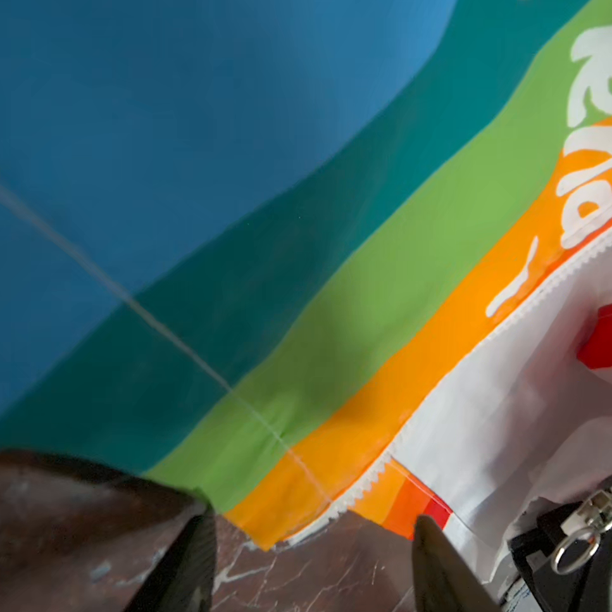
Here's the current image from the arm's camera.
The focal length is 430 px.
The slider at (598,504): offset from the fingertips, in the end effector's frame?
Right by 103 mm, then down by 42 mm, then forward by 41 mm.

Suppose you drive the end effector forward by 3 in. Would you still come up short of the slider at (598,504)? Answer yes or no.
No.

